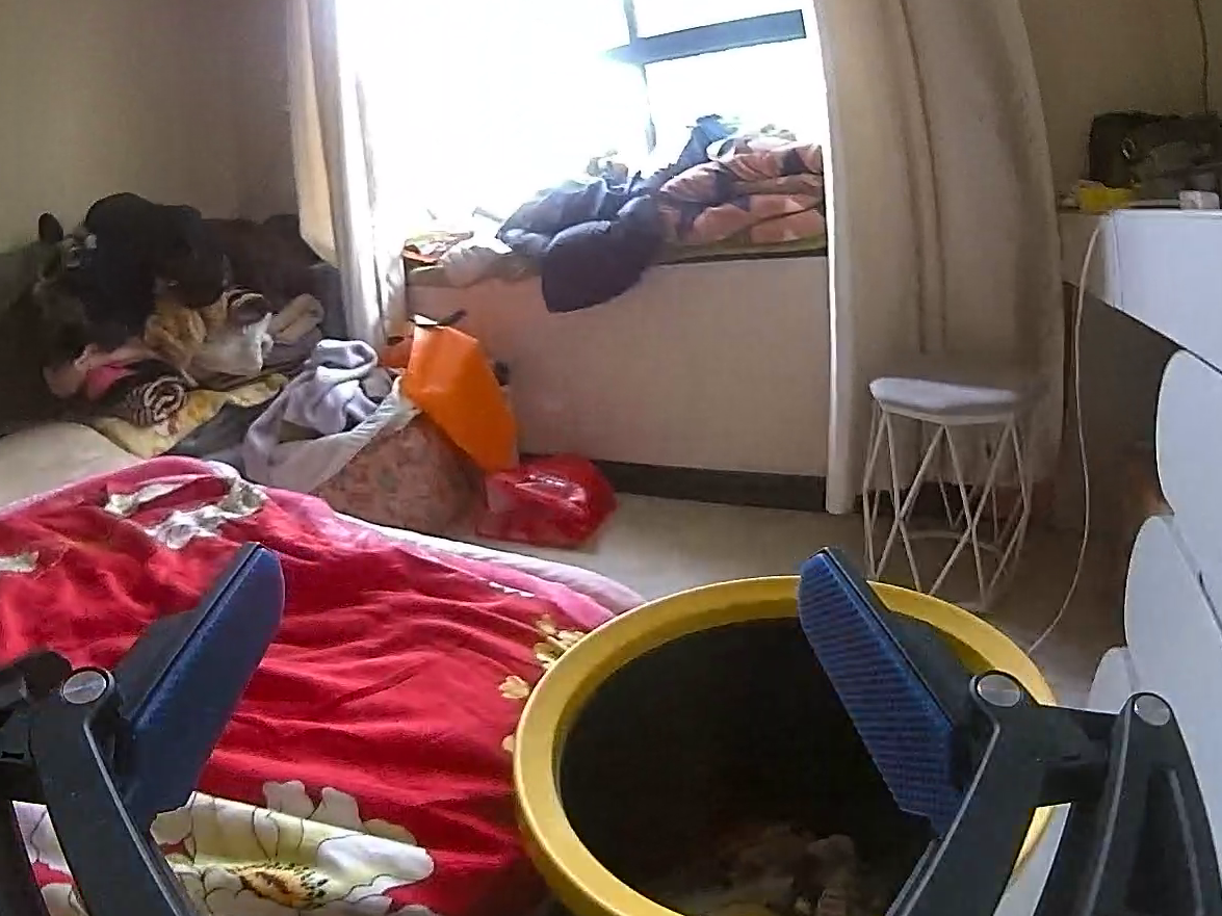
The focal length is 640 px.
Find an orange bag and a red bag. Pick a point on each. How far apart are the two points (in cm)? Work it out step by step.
Orange bag: at (450, 381), depth: about 168.4 cm
Red bag: at (554, 502), depth: about 160.3 cm
Difference across the image: about 41.3 cm
Depth difference = 168.4 - 160.3 = 8.1 cm
Total distance = sqrt(difference across the image^2 + depth difference^2) = sqrt(41.3^2 + 8.1^2) = 42.1 cm
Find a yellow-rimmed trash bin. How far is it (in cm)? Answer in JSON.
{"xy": [693, 718], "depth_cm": 35.9}
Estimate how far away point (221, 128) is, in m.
2.553
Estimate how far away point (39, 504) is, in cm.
70.7
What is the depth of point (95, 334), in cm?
150.7
